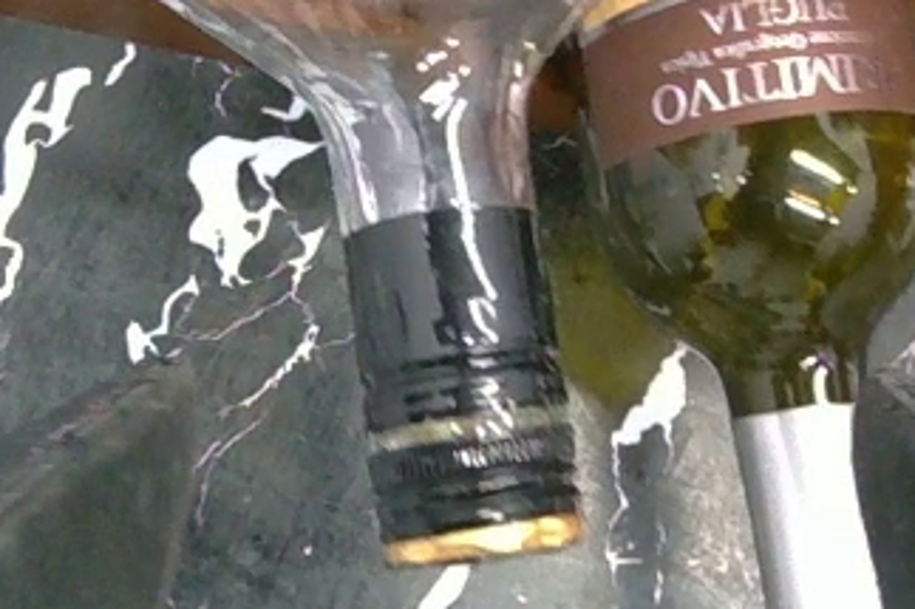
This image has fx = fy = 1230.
Horizontal move in the image needed to bring the label to the black cap at 465,392: left.
Vertical direction in the photo, the label to the black cap at 465,392: down.
